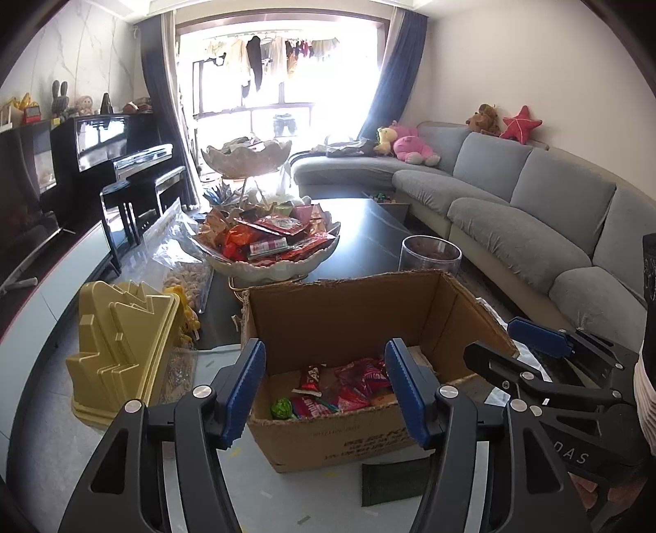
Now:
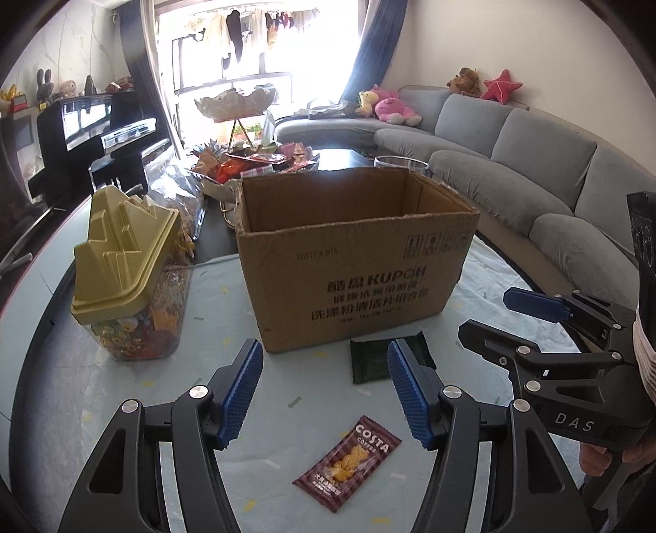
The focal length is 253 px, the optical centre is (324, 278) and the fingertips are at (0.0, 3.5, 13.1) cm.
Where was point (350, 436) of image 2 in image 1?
out of view
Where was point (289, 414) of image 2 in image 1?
[297, 530]
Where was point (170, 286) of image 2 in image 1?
[173, 389]
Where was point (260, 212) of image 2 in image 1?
[270, 324]
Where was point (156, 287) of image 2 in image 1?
[160, 399]
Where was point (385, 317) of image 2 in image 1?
[401, 445]
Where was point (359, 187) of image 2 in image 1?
[384, 296]
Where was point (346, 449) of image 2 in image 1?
out of view
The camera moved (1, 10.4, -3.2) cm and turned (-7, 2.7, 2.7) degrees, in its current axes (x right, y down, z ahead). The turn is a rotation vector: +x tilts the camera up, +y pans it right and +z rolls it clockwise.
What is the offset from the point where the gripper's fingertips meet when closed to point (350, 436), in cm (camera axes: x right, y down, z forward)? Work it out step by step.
Match in image 1: out of view, so can't triangulate
Depth by eye ≈ 19.5 cm
Right of the camera ≈ 2.3 cm
Down from the camera ≈ 14.2 cm
Offset = (right, down, depth) - fingertips = (2.3, 14.2, 19.5) - (0.0, 3.5, 13.1) = (2.3, 10.7, 6.4) cm
Would closing now pinch that exact spot? no
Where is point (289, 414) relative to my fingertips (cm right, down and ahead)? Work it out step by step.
Match in image 1: (297, 530)
Lens distortion: too large to triangulate
Depth by eye ≈ 21.8 cm
Right of the camera ≈ -3.5 cm
Down from the camera ≈ 13.1 cm
Offset = (right, down, depth) - fingertips = (-3.5, 13.1, 21.8) - (0.0, 3.5, 13.1) = (-3.5, 9.6, 8.7) cm
Would closing now pinch that exact spot? no
